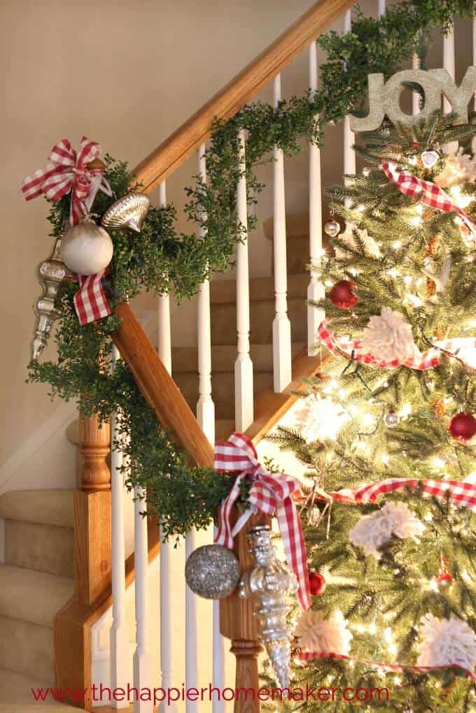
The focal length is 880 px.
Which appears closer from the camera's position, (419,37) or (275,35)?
(419,37)

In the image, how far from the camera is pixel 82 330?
79.1 inches

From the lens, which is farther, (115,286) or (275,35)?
(275,35)

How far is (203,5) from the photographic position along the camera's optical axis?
12.1ft

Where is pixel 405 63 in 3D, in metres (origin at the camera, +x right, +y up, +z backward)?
(0.72, 1.26, -3.80)

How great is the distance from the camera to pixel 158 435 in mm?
1820

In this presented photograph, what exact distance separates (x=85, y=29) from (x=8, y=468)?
5.56 feet

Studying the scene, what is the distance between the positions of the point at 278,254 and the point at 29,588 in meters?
1.22

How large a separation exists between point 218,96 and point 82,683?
1.56 m

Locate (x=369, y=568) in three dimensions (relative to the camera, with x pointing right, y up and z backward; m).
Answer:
(0.28, -0.45, -1.88)

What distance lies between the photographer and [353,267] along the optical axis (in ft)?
6.56

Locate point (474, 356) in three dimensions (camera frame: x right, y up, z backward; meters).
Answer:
(0.49, 0.00, -1.84)

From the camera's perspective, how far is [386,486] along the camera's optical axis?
1.83m

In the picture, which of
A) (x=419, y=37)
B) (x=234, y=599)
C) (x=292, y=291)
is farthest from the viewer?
(x=292, y=291)

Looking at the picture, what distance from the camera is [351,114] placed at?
7.77 feet

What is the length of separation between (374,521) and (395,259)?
0.57 meters

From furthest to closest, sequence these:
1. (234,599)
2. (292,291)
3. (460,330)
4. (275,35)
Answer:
(275,35)
(292,291)
(460,330)
(234,599)

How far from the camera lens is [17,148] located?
10.4ft

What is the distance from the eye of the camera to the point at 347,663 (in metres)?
1.90

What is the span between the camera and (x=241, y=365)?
7.74 feet

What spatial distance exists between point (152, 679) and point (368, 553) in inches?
27.2

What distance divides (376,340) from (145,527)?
76cm
